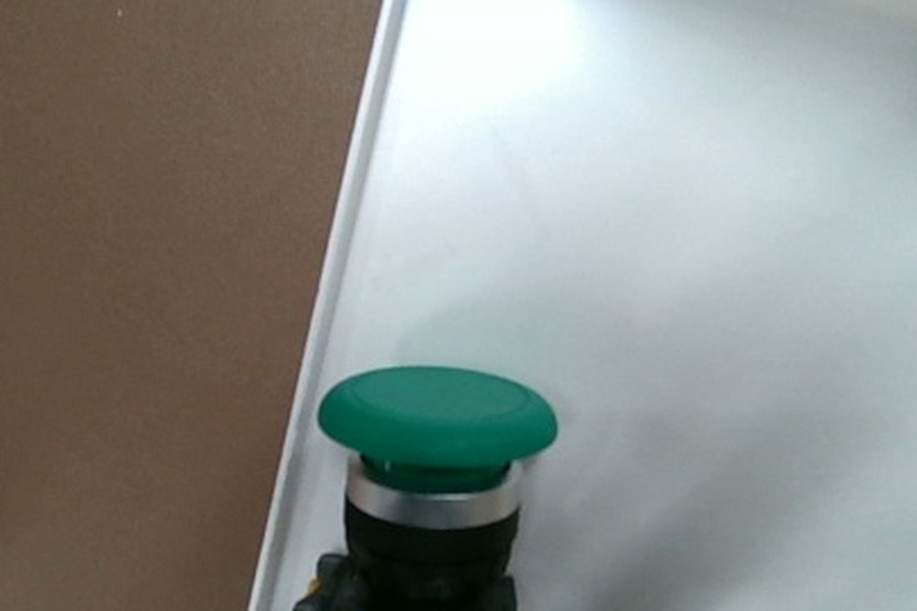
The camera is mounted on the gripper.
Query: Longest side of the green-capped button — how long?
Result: Approximately 0.040 m.
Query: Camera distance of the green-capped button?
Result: The green-capped button sits about 0.142 m away.
